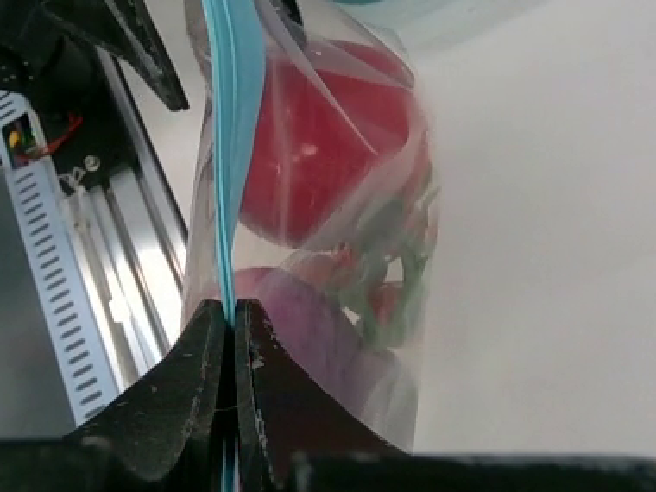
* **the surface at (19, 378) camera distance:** 49.9 centimetres.
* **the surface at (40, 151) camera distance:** 55.9 centimetres.
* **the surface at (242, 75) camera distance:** 12.9 centimetres.
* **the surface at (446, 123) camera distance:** 50.4 centimetres.
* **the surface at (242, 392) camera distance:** 9.5 centimetres.
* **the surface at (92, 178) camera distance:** 53.9 centimetres.
